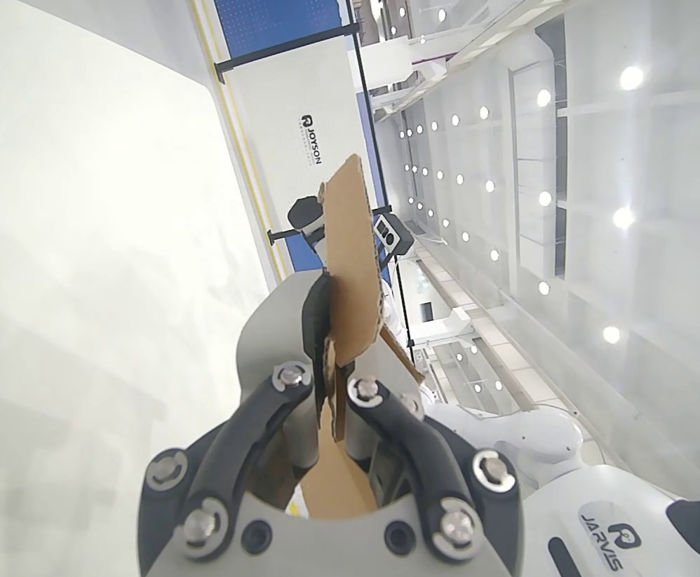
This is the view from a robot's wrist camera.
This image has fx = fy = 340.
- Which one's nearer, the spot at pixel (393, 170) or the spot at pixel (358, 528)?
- the spot at pixel (358, 528)
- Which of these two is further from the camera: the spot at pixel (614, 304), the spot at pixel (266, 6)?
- the spot at pixel (614, 304)
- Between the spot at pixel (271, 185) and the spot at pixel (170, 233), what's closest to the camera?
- the spot at pixel (170, 233)
